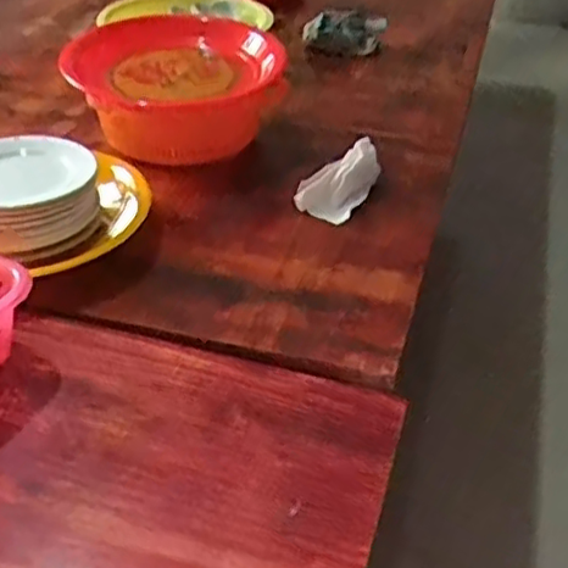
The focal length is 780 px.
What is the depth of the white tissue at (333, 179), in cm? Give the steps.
Edges: (296, 209), (376, 150)
Physical size ≈ 10.6 cm
Size in pixels = √((376 - 296)² + (209 - 150)²) = 99 px
Distance from the camera = focal length · physical size / size in pixels = 780 · 10.6 / 99 = 83.5 cm
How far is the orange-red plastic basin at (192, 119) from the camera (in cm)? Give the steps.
Edges: (58, 66), (287, 66)
Physical size ≈ 27.2 cm
Size in pixels = 287 - 58 = 229 px
Distance from the camera = focal length · physical size / size in pixels = 780 · 27.2 / 229 = 92.6 cm
